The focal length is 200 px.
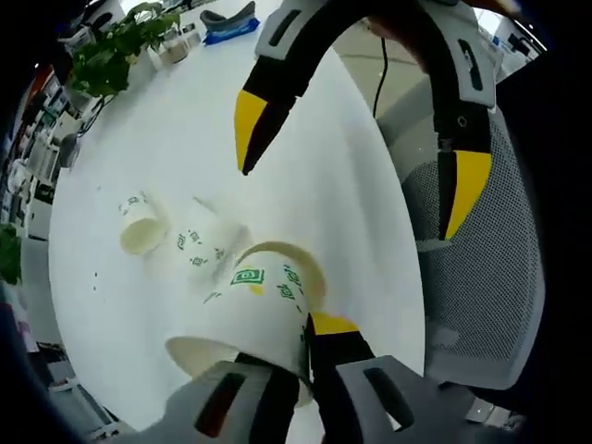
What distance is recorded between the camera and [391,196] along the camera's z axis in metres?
0.242

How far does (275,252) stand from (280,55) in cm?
11.8

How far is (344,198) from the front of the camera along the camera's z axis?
0.243 meters

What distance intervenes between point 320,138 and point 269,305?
245 mm

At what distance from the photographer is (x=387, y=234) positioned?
0.762 feet

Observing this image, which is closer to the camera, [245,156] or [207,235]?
[245,156]

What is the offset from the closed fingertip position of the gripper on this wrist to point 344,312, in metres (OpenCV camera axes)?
(0.056, 0.060, 0.090)

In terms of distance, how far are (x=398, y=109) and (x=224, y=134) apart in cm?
27.4

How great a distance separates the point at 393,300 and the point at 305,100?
0.327 meters

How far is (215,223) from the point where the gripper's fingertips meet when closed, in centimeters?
10.7

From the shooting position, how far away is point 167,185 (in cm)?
25.4

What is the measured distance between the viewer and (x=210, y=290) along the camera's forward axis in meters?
0.221

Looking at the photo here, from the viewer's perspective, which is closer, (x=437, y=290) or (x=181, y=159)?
(x=437, y=290)

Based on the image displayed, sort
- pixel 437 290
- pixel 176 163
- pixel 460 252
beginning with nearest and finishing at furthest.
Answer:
pixel 460 252
pixel 437 290
pixel 176 163

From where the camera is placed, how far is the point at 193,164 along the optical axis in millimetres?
259

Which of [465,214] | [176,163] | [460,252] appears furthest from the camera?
[176,163]

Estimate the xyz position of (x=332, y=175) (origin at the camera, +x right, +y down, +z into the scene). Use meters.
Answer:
(0.042, -0.060, 0.250)

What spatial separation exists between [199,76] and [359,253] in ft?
1.607

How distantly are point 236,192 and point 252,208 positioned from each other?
0.033 m

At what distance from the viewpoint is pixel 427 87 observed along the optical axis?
0.586ft

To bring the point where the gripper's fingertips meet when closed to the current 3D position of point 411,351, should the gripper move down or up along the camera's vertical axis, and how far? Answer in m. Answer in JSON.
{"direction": "down", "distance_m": 0.136}

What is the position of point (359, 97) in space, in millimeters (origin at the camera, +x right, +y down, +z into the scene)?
(103, -215, 281)

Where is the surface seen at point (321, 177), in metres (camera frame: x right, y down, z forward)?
(0.027, -0.057, 0.249)

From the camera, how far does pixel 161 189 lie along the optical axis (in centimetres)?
25.3

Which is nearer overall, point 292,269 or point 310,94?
point 292,269

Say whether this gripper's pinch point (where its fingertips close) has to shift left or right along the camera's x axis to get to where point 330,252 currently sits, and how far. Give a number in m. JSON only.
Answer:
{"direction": "right", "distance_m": 0.039}

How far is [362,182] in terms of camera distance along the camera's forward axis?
0.247 m
